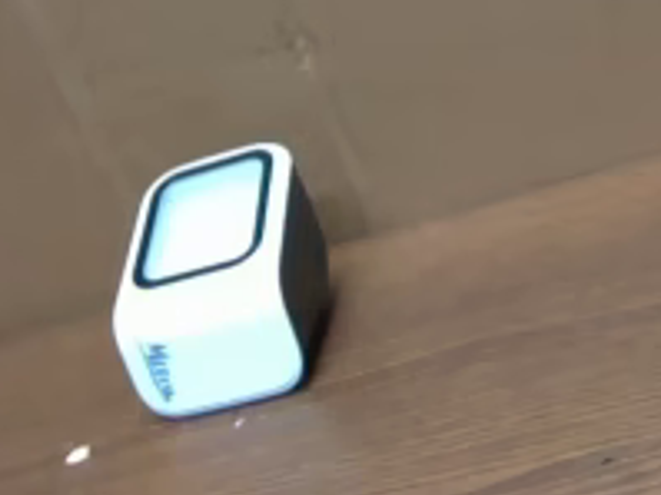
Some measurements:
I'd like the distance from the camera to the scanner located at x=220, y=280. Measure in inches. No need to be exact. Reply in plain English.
The range from the camera to the scanner located at x=220, y=280 is 21 in.
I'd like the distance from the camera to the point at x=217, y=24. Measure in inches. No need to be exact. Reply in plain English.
The range from the camera to the point at x=217, y=24 is 25 in.
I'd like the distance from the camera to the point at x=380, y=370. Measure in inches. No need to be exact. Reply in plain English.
The range from the camera to the point at x=380, y=370 is 20 in.
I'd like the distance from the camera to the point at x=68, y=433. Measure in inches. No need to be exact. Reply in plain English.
The range from the camera to the point at x=68, y=433 is 23 in.
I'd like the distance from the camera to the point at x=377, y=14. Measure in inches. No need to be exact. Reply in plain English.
The range from the camera to the point at x=377, y=14 is 24 in.
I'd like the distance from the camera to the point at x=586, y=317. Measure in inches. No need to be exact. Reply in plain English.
The range from the camera to the point at x=586, y=317 is 19 in.
